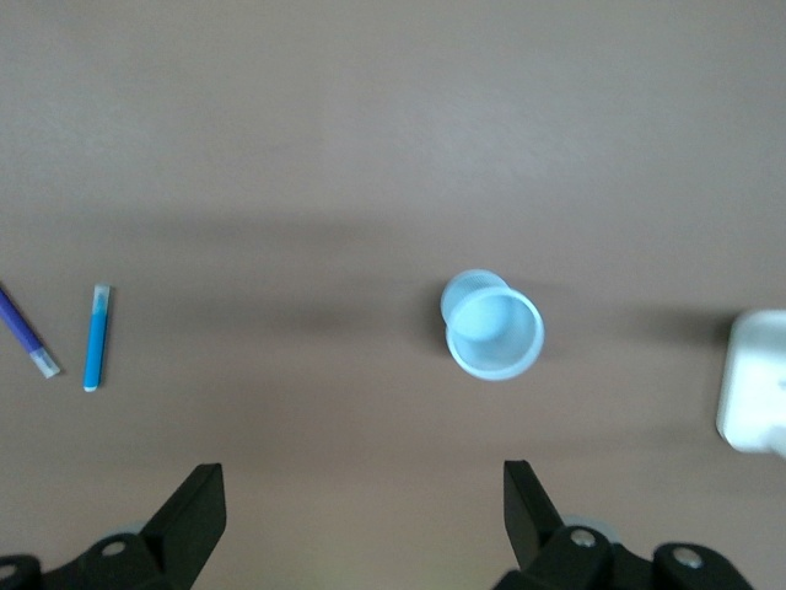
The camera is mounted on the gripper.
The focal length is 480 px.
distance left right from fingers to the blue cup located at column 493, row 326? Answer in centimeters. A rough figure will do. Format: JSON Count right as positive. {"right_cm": 13}
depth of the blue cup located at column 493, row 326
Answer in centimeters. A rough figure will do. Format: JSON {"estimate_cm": 55}
